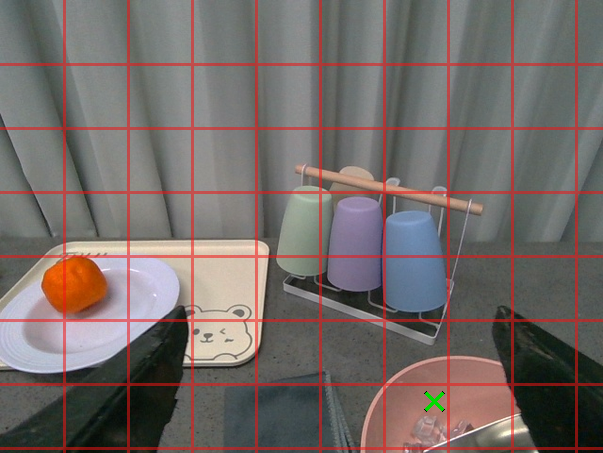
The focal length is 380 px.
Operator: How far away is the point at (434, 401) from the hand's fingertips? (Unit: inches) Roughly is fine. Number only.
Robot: 12
